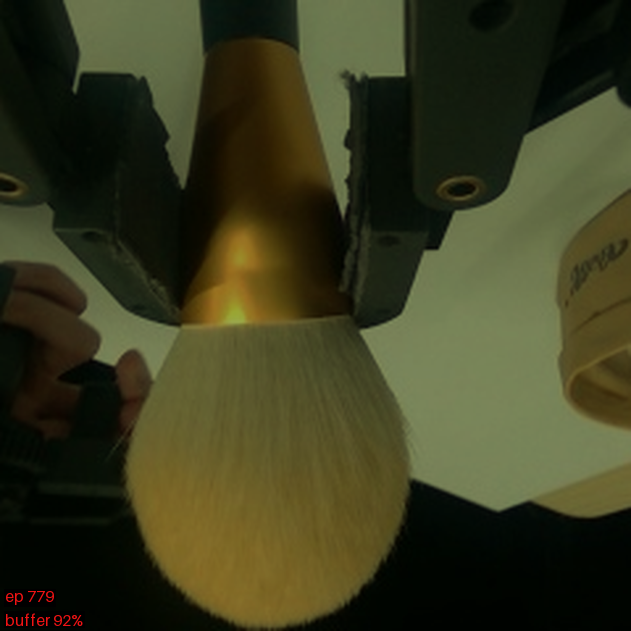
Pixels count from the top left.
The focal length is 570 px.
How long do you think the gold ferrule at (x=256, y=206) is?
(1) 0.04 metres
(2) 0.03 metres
1
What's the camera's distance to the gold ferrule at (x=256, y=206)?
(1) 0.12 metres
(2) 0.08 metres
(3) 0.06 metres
2
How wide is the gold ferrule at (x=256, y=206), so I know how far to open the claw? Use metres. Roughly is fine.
0.02 metres
